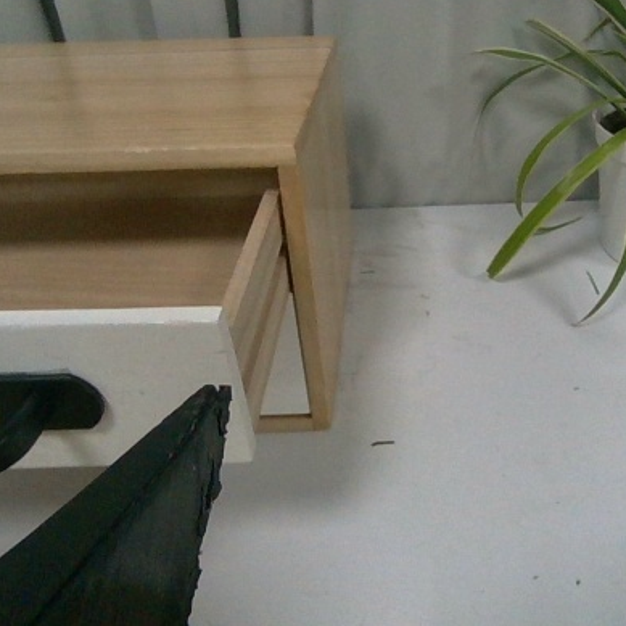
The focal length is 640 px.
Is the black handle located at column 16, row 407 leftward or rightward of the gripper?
Left.
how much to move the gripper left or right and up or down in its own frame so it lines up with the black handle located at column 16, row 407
Left: 158 mm / down: 105 mm.
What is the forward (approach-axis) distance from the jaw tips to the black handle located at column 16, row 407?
Approximately 103 mm.
